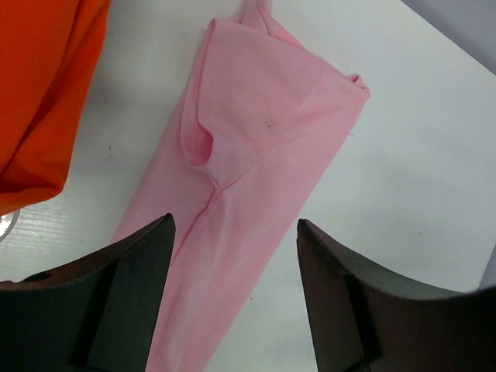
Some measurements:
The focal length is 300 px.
Operator question: is the orange t-shirt seen at [46, 77] to the gripper's left in this view? Answer: yes
Range to the orange t-shirt seen at [46, 77]? Tell me briefly. Answer: Around 14.5 cm.
